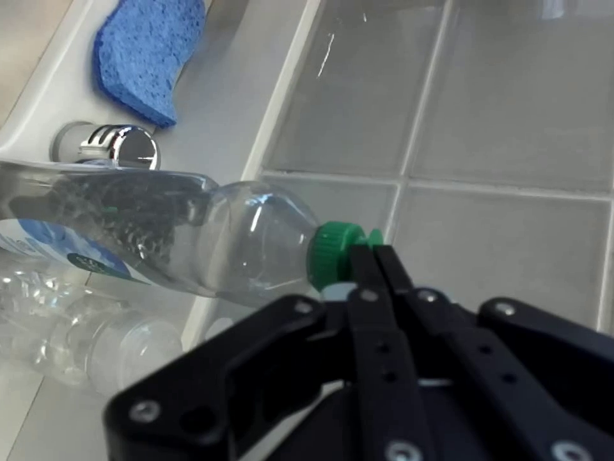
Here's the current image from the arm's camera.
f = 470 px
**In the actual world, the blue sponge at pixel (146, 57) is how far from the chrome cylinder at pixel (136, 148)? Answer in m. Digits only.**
0.082

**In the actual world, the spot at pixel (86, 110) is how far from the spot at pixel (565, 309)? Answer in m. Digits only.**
0.304

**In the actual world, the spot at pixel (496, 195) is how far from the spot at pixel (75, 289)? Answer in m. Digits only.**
0.229

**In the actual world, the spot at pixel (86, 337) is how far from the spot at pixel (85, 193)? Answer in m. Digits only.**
0.068

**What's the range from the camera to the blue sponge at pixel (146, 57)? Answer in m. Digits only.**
0.328

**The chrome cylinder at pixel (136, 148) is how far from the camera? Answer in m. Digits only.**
0.290

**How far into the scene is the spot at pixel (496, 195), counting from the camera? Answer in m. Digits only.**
0.250

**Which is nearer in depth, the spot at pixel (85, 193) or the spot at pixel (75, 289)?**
spot at pixel (85, 193)

